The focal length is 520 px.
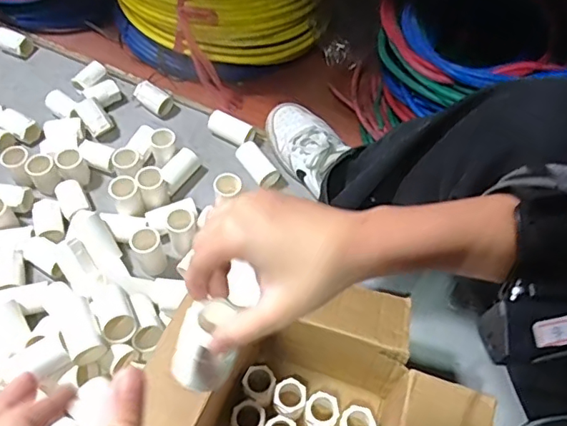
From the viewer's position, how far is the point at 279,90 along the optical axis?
0.841 metres

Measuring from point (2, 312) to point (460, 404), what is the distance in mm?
503

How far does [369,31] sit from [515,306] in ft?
2.013

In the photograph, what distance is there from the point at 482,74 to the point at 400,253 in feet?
1.288

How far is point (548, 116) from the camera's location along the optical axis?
1.135 ft

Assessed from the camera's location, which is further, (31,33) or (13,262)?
(31,33)

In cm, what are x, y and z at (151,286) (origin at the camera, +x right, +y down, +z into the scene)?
(-16.4, 9.1, 65.5)

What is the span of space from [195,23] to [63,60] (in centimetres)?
28.9

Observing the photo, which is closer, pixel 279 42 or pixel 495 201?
pixel 495 201

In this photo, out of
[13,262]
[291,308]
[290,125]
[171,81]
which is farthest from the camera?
[171,81]

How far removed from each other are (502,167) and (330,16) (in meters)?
0.514

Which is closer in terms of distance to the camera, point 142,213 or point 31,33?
point 142,213

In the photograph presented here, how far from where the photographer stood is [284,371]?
2.088ft

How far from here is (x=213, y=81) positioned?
784 mm

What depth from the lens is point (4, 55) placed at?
2.844ft

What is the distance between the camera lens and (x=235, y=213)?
28.3 centimetres

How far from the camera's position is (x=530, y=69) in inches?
23.48

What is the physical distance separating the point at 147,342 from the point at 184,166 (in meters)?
0.267

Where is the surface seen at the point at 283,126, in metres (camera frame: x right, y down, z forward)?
(0.000, -0.127, 0.767)

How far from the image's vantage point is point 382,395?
0.613m

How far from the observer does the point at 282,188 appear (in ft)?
2.536

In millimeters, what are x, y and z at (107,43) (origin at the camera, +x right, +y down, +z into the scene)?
(-285, -274, 849)

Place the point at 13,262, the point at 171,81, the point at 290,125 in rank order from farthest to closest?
1. the point at 171,81
2. the point at 290,125
3. the point at 13,262
